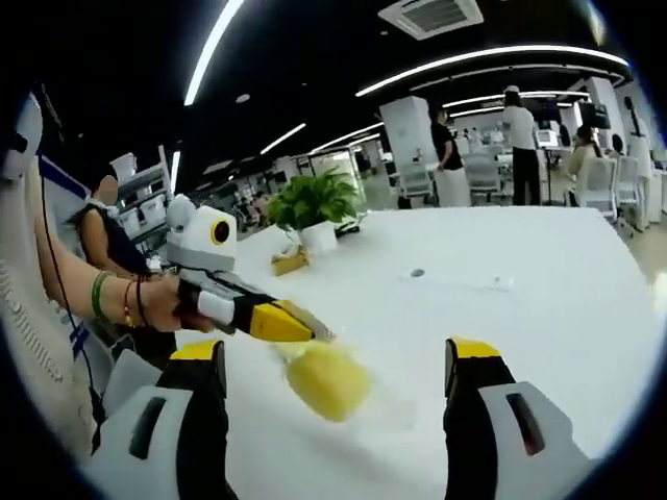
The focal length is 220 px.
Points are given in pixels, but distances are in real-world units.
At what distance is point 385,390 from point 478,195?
10.611 feet

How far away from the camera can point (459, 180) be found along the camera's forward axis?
2.19 m

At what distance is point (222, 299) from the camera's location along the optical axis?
160 mm

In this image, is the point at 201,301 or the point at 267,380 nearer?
the point at 201,301

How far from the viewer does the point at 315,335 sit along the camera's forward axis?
0.16m

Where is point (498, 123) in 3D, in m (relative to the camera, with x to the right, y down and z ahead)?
(4.159, -3.138, 3.776)

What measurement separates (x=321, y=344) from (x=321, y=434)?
195 mm

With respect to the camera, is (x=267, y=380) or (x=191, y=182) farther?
(x=191, y=182)

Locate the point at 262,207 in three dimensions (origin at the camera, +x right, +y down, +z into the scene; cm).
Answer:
(-196.3, -103.6, 560.9)

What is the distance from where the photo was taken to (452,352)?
0.08 meters

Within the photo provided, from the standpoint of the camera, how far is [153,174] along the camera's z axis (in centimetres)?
164.0

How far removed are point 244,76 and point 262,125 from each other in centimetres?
189.3

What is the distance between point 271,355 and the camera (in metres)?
0.41

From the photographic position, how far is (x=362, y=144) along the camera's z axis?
520.5cm

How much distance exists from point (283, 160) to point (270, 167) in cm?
46.5

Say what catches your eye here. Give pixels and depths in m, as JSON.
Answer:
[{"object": "yellow silicone block", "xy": [326, 379], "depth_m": 0.141}]

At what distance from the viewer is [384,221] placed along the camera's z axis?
107.3 centimetres

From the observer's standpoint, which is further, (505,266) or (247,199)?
(247,199)
